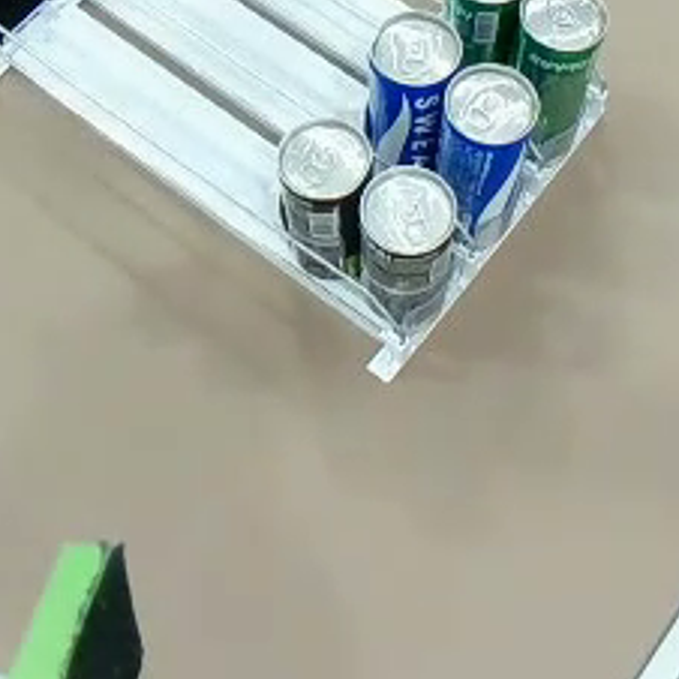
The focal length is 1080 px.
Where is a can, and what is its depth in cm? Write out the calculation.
Location: (488, 103)
Edge pixels: (443, 147), (525, 167)
Apparent span = √((525 − 443)² + (167 − 147)²) = 84 px
Actual span ≈ 4.7 cm
Distance = focal length × actual span / apparent span = 1080 × 4.7 / 84 = 60.4 cm
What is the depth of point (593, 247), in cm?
70.7
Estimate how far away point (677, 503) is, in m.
0.636
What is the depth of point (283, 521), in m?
0.620
